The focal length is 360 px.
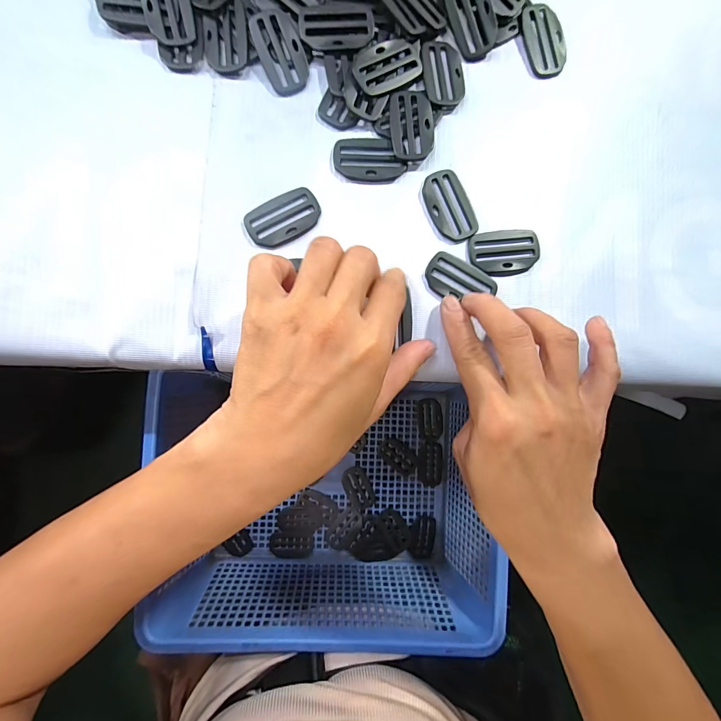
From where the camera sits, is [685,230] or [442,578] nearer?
[685,230]

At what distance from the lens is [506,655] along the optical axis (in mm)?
306

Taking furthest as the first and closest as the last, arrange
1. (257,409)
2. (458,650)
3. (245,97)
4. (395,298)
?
(458,650) → (245,97) → (395,298) → (257,409)

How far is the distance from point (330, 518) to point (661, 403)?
0.713 metres

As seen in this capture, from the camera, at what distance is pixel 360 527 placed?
39.3cm

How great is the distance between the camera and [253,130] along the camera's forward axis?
226 mm

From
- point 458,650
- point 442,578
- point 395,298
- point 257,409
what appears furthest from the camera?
point 442,578

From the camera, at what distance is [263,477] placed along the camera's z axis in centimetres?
15.7

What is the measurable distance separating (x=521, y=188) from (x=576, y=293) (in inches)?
3.13

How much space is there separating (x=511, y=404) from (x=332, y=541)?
0.299 metres

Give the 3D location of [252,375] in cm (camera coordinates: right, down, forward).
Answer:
(-4.8, 0.7, 16.0)

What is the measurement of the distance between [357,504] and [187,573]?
0.179m

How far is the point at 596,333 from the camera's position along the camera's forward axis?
20.5cm

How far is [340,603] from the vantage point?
334 millimetres

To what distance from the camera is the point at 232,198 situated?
0.725ft

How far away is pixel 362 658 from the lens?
0.298 m

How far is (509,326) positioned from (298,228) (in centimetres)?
13.6

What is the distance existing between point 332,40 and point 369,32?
0.024 m

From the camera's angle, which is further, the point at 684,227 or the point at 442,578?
the point at 442,578

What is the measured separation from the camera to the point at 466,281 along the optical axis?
0.229 metres

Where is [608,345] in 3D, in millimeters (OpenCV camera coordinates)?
(137, -8, 199)

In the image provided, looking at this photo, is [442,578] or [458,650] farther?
[442,578]

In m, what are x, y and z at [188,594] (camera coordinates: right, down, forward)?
(-0.158, 0.215, 0.330)
